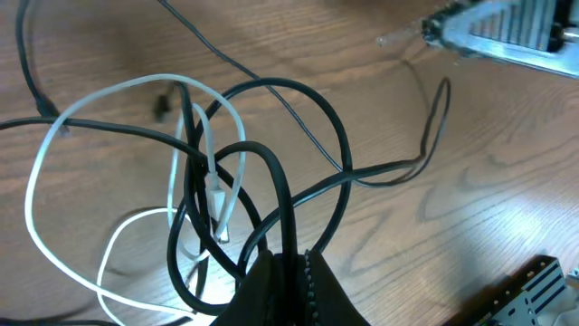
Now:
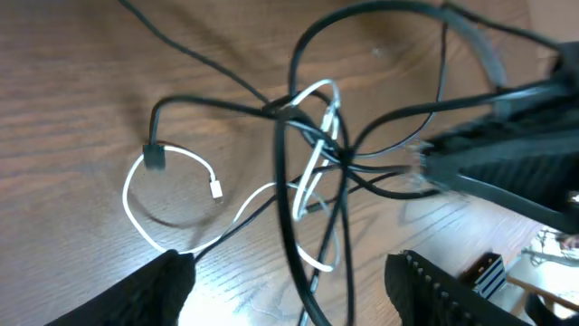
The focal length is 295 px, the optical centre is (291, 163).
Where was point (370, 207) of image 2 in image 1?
[382, 202]
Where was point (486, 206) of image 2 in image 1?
[533, 201]
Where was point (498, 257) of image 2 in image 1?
[552, 261]
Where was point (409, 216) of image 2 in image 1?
[431, 212]
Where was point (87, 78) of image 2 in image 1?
[91, 87]
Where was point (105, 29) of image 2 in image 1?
[106, 44]
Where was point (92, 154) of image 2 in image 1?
[97, 154]
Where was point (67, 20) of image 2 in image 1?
[74, 39]
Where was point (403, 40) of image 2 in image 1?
[412, 25]
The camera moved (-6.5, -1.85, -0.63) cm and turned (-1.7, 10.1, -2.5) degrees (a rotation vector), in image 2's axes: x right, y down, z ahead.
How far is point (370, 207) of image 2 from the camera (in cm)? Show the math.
Match in image 1: (382, 202)
Lens distortion: small
With the camera's turn undone = (382, 202) rotated by (1.7, -10.1, 2.5) degrees = (326, 195)
Shift in x = 326 - 370 = -44 px
Pixels from centre = 326 - 291 = 35 px
Depth = (focal length * move right - pixels from centre * move ahead) / shift = (295 * (-6.5) - 35 * (-0.63)) / (-44) = (-1917.5 - (-22.05)) / (-44) = -1895.45 / (-44) = 43.1 cm
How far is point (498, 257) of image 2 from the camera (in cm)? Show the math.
Match in image 1: (552, 261)
Lens distortion: small
With the camera's turn undone = (552, 261) rotated by (1.7, -10.1, 2.5) degrees = (466, 249)
Shift in x = 466 - 498 = -32 px
Pixels from centre = 466 - 291 = 175 px
Depth = (focal length * move right - pixels from centre * move ahead) / shift = (295 * (-6.5) - 175 * (-0.63)) / (-32) = (-1917.5 - (-110.25)) / (-32) = -1807.25 / (-32) = 56.5 cm
